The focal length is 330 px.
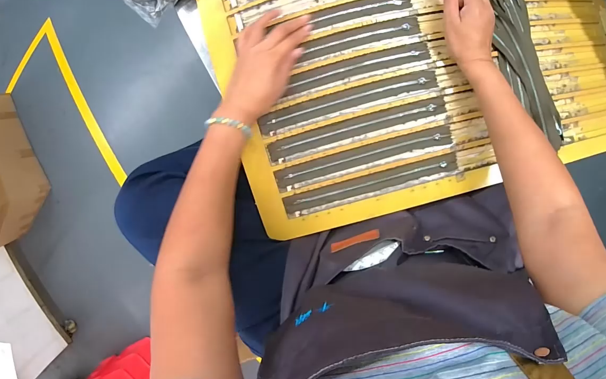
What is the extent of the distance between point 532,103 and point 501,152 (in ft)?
0.484

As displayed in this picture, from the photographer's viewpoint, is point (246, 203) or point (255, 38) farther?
point (246, 203)

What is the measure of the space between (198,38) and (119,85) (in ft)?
2.693

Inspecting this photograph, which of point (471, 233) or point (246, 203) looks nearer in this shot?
point (471, 233)

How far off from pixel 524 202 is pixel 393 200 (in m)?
0.191

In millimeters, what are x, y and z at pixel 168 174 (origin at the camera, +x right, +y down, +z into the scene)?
(-192, -23, 440)

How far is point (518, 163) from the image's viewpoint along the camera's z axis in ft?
1.010

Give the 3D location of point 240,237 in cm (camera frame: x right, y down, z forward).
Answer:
(-9.5, 7.1, 48.4)

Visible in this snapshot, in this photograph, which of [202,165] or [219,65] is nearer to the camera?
[202,165]

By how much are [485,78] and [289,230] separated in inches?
13.59

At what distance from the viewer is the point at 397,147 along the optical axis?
0.444m

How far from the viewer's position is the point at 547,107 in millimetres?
380

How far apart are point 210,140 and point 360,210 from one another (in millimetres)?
226

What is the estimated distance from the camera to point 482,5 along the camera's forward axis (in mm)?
322

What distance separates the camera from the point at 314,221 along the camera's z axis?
1.560 ft

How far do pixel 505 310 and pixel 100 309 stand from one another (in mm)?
1692

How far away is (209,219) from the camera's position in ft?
1.140

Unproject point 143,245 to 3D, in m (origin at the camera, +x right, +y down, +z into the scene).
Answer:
(-0.234, 0.079, 0.432)

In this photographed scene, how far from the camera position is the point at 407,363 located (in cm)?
21.0

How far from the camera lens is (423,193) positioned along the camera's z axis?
0.444m

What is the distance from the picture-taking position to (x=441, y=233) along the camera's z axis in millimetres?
434
